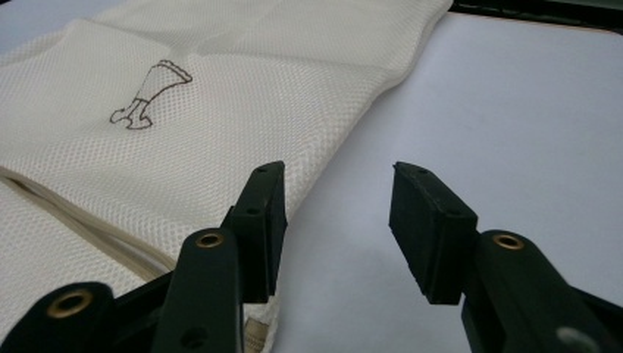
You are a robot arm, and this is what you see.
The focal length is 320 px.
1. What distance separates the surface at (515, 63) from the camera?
11.1 inches.
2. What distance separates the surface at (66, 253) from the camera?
7.2 inches.
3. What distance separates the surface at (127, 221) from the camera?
7.5 inches.
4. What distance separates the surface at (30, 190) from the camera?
8.5 inches.
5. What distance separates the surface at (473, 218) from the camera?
2.9 inches.
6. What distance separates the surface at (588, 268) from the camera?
6.6 inches.
